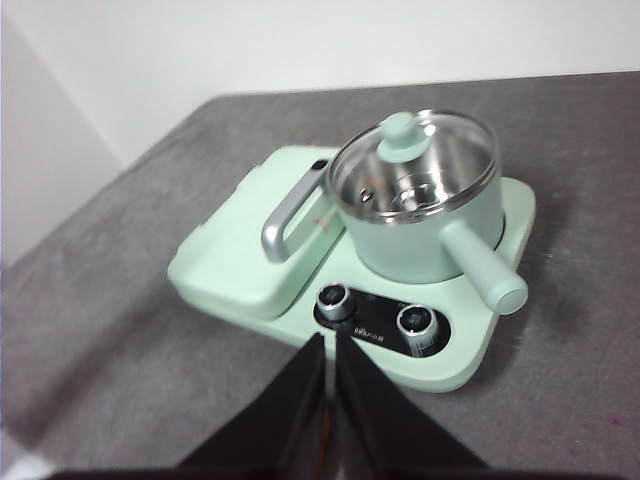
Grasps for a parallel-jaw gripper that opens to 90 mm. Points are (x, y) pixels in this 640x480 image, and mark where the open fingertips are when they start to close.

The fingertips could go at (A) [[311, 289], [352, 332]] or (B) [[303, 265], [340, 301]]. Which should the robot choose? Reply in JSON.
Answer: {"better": "A", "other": "finger_hits_object"}

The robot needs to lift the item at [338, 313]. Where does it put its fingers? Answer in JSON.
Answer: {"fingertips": [[328, 277], [354, 330]]}

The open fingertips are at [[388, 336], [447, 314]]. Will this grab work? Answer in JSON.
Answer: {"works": true}

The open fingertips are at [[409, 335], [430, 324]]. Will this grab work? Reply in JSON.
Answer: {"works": false, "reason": "too_narrow"}

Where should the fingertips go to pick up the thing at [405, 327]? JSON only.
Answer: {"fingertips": [[391, 340], [445, 314]]}

